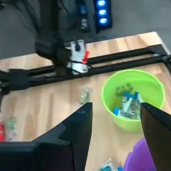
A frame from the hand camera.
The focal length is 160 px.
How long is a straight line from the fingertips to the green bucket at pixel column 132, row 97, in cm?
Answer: 34.4 cm
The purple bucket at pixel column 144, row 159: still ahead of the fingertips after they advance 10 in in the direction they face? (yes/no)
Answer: No
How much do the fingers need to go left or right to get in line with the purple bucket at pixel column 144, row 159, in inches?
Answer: Right: 2.8 in
